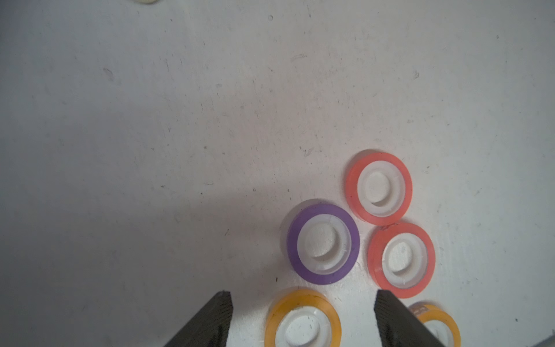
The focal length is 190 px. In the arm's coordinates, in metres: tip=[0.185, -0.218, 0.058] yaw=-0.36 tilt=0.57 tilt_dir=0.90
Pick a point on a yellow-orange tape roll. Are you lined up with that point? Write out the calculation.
Yellow-orange tape roll: pixel (295, 305)
Spot straight below the gripper: (276, 261)
Gap right in the image ~ 0.012 m
Gap up in the image ~ -0.027 m
Image right, in the arm's axes = (cos(yaw), sin(yaw)) = (cos(-0.36), sin(-0.36)) = (0.936, -0.352)
Image up, in the arm's axes = (-sin(yaw), cos(yaw)) = (0.352, 0.936)
Move = gap right * image right + gap up * image up = 0.012 * (0.936, -0.352) + (-0.027) * (0.352, 0.936) = (0.002, -0.029) m
Target = tip + move = (0.185, -0.218) + (0.002, -0.029) = (0.187, -0.247) m
Length of the move = sqrt(0.002**2 + (-0.029)**2) = 0.029 m
Lined up (within 0.02 m)? 0.029 >= 0.02, so no
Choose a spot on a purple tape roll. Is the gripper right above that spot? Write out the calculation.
Purple tape roll: pixel (324, 269)
Spot straight below the gripper: (276, 261)
Gap right in the image ~ 0.035 m
Gap up in the image ~ -0.007 m
Image right, in the arm's axes = (cos(yaw), sin(yaw)) = (cos(-0.36), sin(-0.36)) = (0.936, -0.352)
Image up, in the arm's axes = (-sin(yaw), cos(yaw)) = (0.352, 0.936)
Move = gap right * image right + gap up * image up = 0.035 * (0.936, -0.352) + (-0.007) * (0.352, 0.936) = (0.030, -0.019) m
Target = tip + move = (0.185, -0.218) + (0.030, -0.019) = (0.215, -0.237) m
Length of the move = sqrt(0.030**2 + (-0.019)**2) = 0.036 m
Lined up (within 0.02 m)? 0.036 >= 0.02, so no
